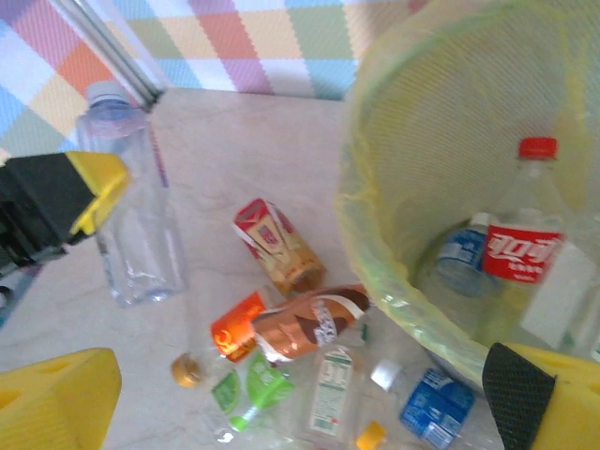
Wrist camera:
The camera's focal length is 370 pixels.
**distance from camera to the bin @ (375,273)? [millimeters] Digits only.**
183

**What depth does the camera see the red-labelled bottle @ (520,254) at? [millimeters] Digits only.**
316

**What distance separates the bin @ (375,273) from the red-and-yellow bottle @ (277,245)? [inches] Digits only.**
11

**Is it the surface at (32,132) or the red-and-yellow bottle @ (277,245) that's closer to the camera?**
red-and-yellow bottle @ (277,245)

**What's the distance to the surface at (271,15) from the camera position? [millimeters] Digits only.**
549

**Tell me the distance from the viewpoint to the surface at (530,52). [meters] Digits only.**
0.27

